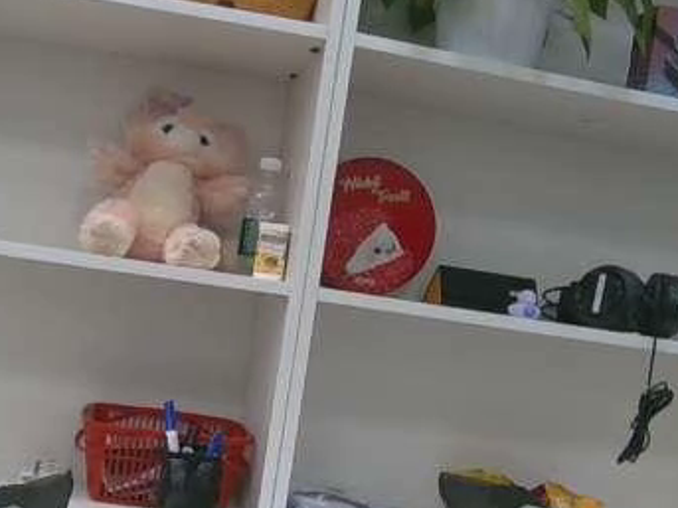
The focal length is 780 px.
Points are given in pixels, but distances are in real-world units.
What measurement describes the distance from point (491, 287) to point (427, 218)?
0.149 metres

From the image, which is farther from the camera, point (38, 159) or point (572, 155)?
point (572, 155)

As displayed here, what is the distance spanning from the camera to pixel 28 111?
1177mm

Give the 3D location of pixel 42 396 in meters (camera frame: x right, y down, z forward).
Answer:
(-0.470, 0.226, 1.169)

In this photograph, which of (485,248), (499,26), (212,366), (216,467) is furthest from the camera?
(485,248)

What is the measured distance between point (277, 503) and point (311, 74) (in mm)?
602

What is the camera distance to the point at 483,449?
1.373 metres

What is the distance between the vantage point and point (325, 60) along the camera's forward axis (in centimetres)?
106.1

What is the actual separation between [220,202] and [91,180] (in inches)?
9.06

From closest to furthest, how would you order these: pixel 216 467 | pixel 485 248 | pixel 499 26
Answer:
pixel 216 467
pixel 499 26
pixel 485 248

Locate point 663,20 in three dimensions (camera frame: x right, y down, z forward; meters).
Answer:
(0.482, -0.349, 1.281)

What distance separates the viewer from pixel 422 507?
1339mm

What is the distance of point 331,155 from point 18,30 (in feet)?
1.693

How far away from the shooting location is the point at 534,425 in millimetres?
1399

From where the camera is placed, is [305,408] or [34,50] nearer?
[34,50]

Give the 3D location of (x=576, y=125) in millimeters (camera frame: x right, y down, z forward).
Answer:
(375, -204, 1334)

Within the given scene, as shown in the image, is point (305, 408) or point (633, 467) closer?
point (305, 408)

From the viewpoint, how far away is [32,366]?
3.829 ft

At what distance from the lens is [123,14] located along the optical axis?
1.033 metres

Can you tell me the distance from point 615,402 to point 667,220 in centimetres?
33.4

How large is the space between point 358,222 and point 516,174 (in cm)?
32.3

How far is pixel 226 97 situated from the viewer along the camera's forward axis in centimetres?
126.1

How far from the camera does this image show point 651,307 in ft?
3.969
